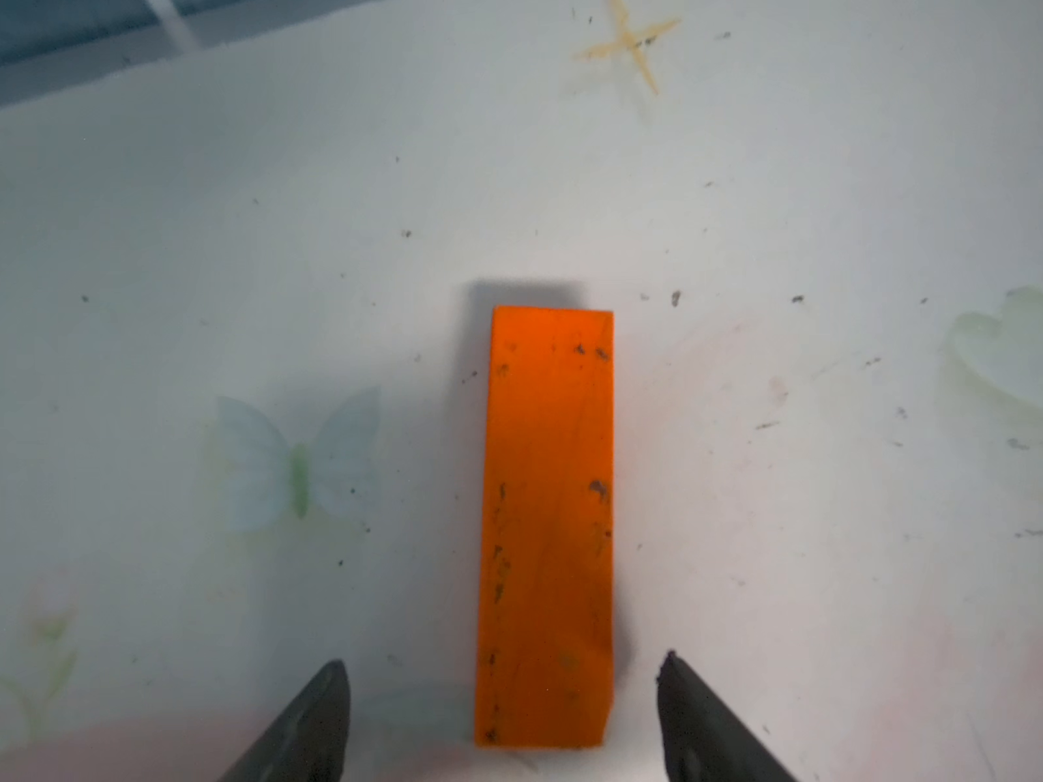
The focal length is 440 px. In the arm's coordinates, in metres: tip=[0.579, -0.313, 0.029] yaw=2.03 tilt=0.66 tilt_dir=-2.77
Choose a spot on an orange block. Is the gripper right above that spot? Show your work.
Orange block: at (545, 604)
Spot straight below the gripper: (504, 664)
Offset right in the image ≈ 0.008 m
Offset up in the image ≈ 0.013 m
Image right, in the arm's axes = (cos(yaw), sin(yaw)) = (cos(2.03), sin(2.03)) = (-0.443, 0.896)
Image up, in the arm's axes = (-sin(yaw), cos(yaw)) = (-0.896, -0.443)
Move = offset right × image right + offset up × image up = 0.008 × (-0.443, 0.896) + 0.013 × (-0.896, -0.443) = (-0.015, 0.001) m
Target = tip + move = (0.579, -0.313) + (-0.015, 0.001) = (0.564, -0.312) m
Distance to move = √((-0.015)² + 0.001²) = 0.015 m
Lined up (within 0.02 m)? 0.015 < 0.02, so yes
